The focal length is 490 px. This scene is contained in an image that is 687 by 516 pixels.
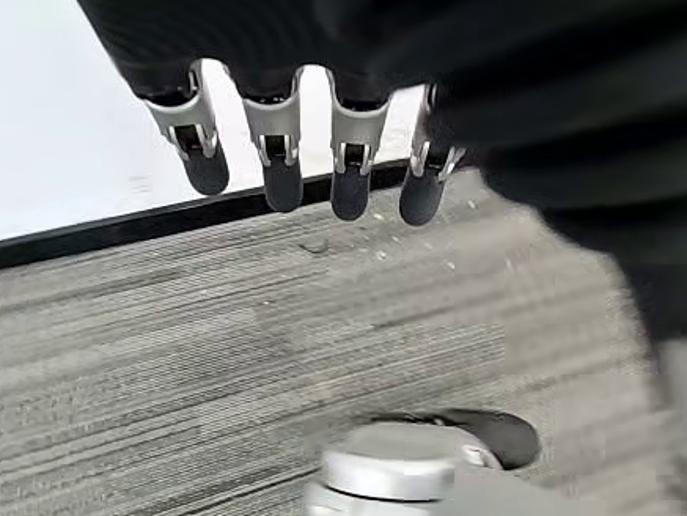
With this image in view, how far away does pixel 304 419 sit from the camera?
0.561m

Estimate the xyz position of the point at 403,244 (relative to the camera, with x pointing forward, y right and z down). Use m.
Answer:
(0.674, 0.079, -0.016)

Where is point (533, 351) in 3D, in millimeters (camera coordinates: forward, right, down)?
(645, 246, 123)

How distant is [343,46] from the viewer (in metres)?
0.070

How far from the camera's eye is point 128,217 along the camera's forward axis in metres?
0.592

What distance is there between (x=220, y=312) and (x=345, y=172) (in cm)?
45.7

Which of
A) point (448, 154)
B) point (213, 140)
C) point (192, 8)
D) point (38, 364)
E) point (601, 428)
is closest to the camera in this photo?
point (192, 8)

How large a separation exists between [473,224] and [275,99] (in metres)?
0.604

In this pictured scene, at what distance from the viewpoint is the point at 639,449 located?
2.032ft

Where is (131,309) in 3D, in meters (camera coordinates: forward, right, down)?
(0.577, -0.256, 0.061)

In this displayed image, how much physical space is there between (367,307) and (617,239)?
57.0cm

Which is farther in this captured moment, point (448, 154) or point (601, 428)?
point (601, 428)

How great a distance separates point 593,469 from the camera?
23.51 inches

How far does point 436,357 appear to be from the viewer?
619 millimetres

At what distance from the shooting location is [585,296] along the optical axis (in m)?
0.692

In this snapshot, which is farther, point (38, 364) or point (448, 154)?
point (38, 364)

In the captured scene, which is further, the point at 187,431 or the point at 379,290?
the point at 379,290

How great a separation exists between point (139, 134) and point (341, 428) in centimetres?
38.1

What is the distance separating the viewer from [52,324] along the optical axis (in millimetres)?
554

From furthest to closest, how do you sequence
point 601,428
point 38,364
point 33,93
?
1. point 601,428
2. point 38,364
3. point 33,93

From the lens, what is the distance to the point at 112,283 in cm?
58.5

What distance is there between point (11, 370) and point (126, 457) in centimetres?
16.4

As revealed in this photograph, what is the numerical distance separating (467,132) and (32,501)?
60.5 cm
